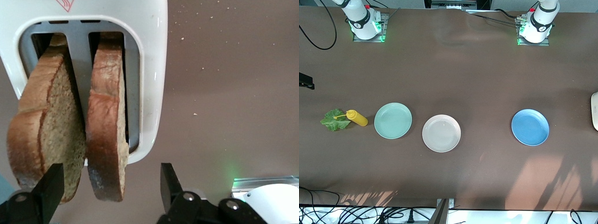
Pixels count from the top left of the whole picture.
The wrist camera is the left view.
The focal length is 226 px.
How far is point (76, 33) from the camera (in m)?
0.159
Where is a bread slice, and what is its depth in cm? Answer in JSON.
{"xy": [107, 120], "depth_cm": 12.7}
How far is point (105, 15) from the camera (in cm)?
14.6
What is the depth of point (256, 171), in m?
0.530
